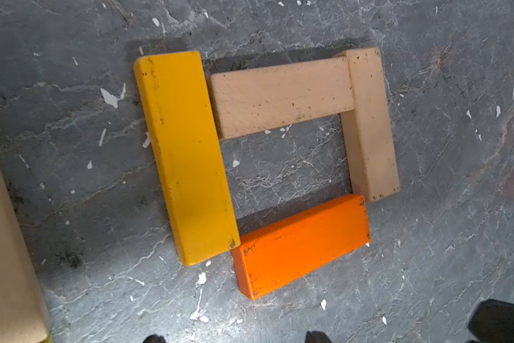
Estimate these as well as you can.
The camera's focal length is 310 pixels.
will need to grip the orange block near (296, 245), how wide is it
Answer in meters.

My estimate is 0.032 m.

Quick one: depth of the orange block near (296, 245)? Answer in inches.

About 6.7 in from the camera.

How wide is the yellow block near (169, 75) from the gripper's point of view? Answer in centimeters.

Something like 3.0 cm.

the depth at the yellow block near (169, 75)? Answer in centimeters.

That's 13.8 cm.

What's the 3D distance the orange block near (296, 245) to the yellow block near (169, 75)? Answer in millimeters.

About 104 mm, straight-line.

